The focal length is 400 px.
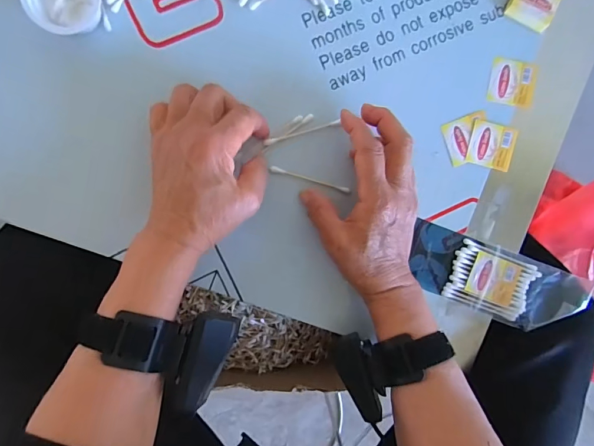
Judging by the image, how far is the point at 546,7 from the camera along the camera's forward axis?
35.2 cm

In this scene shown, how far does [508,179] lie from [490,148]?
0.112 feet

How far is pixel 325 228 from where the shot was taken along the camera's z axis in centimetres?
31.8

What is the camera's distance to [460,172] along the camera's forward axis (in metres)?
0.368

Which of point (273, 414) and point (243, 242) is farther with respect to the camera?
point (273, 414)

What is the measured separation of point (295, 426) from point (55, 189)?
69.9 cm

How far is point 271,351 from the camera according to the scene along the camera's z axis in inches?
28.80

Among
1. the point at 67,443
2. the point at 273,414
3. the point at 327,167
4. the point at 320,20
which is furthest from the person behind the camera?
the point at 273,414

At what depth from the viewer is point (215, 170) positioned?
284 mm

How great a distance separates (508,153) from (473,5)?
135 millimetres

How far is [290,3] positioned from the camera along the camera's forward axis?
0.342 m

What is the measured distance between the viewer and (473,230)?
371 millimetres

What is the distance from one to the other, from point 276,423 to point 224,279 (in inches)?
23.47

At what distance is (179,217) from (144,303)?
2.51 inches

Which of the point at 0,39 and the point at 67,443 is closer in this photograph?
the point at 67,443

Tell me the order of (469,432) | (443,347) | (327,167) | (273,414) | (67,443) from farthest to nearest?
(273,414)
(327,167)
(443,347)
(469,432)
(67,443)

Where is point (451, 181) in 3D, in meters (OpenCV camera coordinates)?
(0.143, -0.038, 0.368)

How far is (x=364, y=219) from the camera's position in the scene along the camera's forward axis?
306 millimetres

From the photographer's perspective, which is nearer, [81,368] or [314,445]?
[81,368]

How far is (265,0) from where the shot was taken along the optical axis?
339 mm

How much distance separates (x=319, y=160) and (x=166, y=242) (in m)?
0.164

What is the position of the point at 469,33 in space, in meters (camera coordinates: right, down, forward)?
(0.154, -0.168, 0.358)

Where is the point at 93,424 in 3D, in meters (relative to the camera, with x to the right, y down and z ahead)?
(-0.122, 0.122, 0.245)
